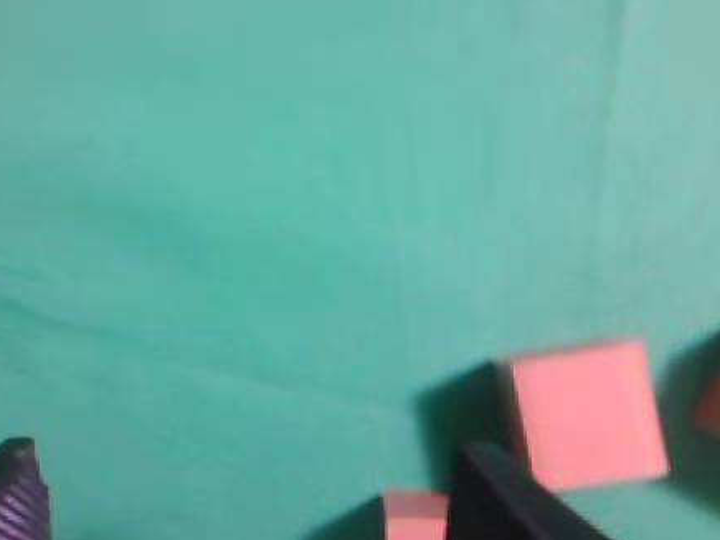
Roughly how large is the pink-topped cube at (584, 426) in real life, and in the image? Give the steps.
Physical size ≈ 3.3 cm
Edge pixels: (570, 349), (596, 485)
Size in pixels = √((596 − 570)² + (485 − 349)²) = 138 px
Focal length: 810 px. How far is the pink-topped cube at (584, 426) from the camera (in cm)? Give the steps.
Distance = focal length × physical size ÷ size in pixels = 810 × 3.3 ÷ 138 = 19.4 cm
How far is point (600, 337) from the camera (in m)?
0.224
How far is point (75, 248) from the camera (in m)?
0.249
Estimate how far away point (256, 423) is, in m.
0.237
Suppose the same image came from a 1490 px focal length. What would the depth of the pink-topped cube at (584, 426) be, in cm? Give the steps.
Distance = focal length × physical size ÷ size in pixels = 1490 × 3.3 ÷ 138 = 35.6 cm
